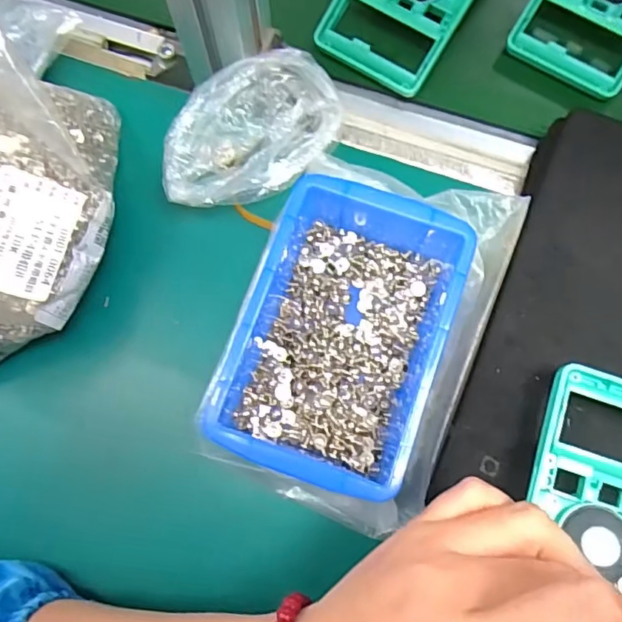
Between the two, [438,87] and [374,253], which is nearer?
[374,253]

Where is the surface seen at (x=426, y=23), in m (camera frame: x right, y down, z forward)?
(0.075, -0.187, 0.348)

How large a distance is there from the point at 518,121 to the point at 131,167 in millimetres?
255

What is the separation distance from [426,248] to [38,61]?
0.26 metres

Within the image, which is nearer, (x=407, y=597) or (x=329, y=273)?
(x=407, y=597)

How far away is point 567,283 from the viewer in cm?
29.2

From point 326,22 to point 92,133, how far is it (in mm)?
172

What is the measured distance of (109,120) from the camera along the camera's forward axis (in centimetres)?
33.1

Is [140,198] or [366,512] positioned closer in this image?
[366,512]

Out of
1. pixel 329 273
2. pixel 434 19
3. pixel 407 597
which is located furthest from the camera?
pixel 434 19

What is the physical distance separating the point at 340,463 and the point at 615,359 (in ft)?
0.51

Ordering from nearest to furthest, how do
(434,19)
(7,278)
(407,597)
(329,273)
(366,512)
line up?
(407,597) < (7,278) < (366,512) < (329,273) < (434,19)

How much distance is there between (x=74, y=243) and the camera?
0.27 m

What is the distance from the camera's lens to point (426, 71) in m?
0.35

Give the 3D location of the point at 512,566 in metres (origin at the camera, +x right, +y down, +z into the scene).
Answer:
(0.070, 0.088, 0.184)

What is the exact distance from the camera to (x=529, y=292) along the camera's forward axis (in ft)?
0.95

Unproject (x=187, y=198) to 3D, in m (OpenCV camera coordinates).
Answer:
(-0.070, -0.064, 0.305)

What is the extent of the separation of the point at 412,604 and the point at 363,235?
0.646ft

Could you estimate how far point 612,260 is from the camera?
0.965 feet

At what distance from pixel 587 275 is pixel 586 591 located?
18.7cm

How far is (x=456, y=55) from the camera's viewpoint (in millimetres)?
363

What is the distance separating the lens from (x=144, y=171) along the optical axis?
0.34 metres

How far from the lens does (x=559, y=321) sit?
28.6 centimetres
